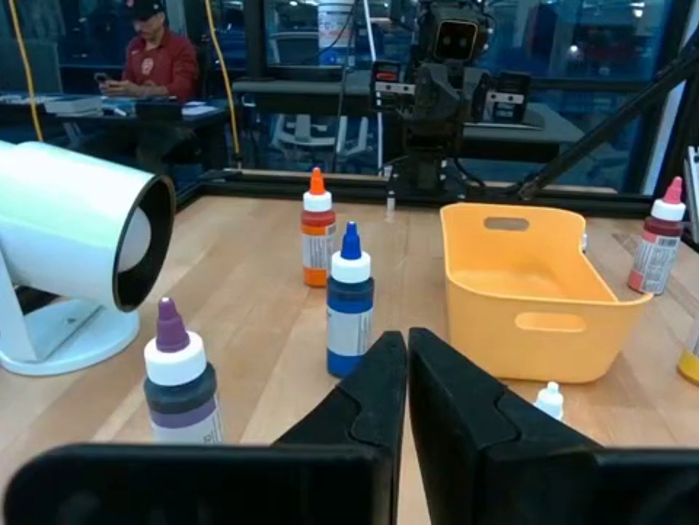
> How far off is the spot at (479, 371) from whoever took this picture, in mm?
80
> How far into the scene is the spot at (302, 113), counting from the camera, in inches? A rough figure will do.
40
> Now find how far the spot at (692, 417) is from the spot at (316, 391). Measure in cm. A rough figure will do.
27
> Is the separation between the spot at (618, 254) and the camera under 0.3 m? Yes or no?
No.
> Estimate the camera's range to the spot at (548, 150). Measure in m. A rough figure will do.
0.99
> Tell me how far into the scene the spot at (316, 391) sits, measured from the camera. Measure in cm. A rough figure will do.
34
